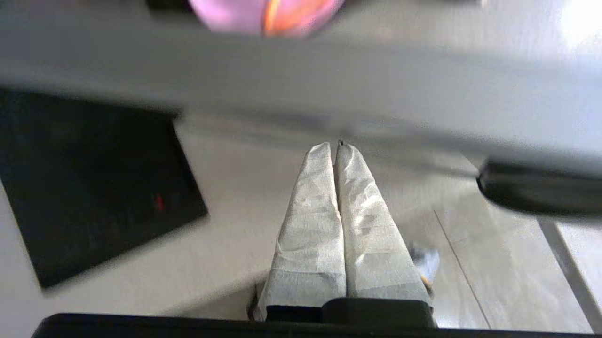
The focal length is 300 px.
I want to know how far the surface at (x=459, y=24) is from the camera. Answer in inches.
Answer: 14.0 inches
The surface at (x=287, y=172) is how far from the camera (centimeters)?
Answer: 39.1 centimeters
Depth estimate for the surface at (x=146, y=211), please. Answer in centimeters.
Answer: 42.8 centimeters
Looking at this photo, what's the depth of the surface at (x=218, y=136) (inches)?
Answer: 16.0 inches
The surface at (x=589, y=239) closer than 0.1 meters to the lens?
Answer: nope
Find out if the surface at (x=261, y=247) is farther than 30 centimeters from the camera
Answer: yep
